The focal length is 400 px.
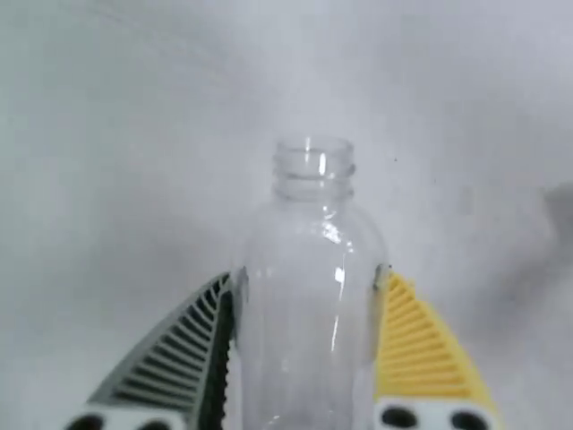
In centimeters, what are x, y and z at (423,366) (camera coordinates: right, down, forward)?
(3.0, 3.3, 9.0)

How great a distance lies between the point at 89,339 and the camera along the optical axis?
240mm

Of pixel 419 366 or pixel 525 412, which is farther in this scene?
pixel 525 412

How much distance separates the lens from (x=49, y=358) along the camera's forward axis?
0.800 ft

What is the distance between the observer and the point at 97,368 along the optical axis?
0.793 feet

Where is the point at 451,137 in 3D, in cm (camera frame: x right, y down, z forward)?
(8.3, -4.1, 20.5)

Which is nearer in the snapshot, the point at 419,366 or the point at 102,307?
the point at 419,366

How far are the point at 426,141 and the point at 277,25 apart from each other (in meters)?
0.097

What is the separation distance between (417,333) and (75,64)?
0.220 meters

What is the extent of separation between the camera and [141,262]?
230 millimetres

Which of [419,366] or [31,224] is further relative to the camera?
[31,224]

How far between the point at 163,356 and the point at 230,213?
0.438 feet

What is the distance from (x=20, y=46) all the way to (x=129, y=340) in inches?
6.92

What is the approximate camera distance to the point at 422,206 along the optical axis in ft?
0.692

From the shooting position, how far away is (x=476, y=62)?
200mm

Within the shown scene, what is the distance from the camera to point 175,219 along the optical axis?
225mm

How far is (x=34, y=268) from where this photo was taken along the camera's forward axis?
237 millimetres
